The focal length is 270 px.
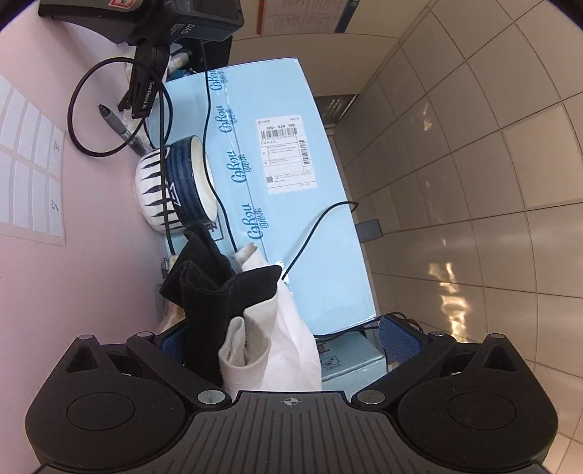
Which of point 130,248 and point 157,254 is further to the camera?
point 157,254

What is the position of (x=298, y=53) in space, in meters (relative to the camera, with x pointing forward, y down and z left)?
(1.973, -1.774, -0.049)

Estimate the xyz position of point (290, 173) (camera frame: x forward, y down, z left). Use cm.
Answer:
(35.5, -10.3, 0.4)

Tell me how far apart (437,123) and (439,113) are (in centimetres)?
10.5

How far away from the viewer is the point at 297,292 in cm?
36.5

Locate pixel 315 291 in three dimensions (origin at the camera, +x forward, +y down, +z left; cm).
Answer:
(36.8, 5.6, -3.1)

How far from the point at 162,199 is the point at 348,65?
9.544 ft

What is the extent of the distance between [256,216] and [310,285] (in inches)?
4.64

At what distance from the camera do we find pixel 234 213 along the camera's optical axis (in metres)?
0.339

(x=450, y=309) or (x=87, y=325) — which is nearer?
(x=87, y=325)

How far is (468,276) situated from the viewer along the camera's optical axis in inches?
91.16

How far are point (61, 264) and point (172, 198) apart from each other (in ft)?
0.527

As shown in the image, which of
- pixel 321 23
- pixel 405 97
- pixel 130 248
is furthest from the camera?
pixel 405 97

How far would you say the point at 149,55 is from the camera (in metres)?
0.169

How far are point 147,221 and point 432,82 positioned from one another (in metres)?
2.660

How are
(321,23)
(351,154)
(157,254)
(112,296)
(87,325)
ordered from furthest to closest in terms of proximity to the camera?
(351,154)
(321,23)
(157,254)
(112,296)
(87,325)

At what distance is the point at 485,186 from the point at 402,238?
158.4cm

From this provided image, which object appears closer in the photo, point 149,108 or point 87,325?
point 87,325

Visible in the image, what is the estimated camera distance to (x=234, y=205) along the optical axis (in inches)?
13.37

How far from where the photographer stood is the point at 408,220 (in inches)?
121.38

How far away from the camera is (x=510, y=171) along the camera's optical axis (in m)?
1.498

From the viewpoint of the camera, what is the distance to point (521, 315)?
5.420 feet

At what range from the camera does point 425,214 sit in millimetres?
2752
